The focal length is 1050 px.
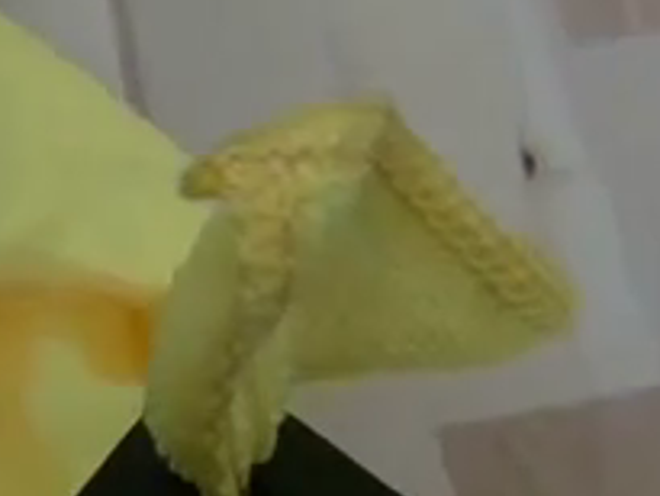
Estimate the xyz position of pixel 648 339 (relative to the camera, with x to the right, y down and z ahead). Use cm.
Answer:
(5.8, 1.7, 21.4)

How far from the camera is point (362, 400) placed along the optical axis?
198mm

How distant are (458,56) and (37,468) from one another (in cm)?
12.2

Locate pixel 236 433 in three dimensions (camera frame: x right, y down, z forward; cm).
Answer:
(-0.8, 1.6, 8.9)

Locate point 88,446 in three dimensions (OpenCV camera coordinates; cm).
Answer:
(-4.2, 3.5, 17.7)

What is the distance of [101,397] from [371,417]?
0.050 m

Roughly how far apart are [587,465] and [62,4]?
13.8 cm

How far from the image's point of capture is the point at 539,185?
8.73 inches

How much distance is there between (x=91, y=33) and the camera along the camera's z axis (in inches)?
8.48

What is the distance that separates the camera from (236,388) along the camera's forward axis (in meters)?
0.088

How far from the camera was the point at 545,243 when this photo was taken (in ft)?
0.713

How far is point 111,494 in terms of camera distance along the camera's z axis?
7.7 cm

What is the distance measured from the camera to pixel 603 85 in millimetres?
234

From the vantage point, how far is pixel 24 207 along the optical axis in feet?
0.603

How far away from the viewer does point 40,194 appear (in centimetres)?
18.6
